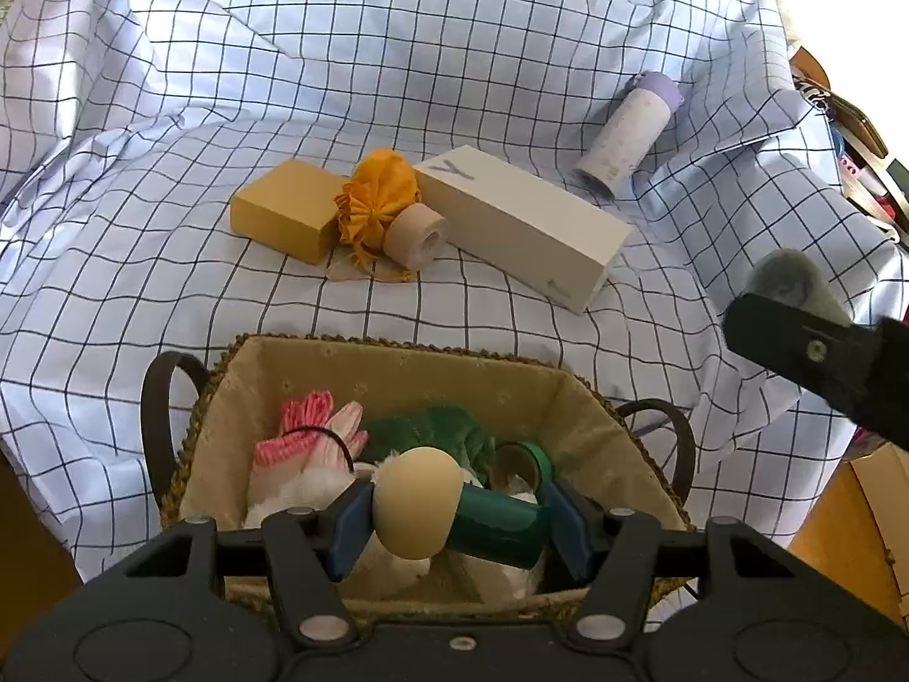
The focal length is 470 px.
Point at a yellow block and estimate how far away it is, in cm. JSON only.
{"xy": [283, 207], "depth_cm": 31.6}
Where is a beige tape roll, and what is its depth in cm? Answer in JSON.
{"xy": [415, 233], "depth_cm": 32.2}
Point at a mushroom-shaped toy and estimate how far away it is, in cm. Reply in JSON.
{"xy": [454, 511], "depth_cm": 12.6}
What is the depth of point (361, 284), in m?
0.32
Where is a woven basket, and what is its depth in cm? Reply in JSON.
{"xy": [390, 359], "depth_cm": 28.8}
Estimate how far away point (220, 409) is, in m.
0.20
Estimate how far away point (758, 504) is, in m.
0.36
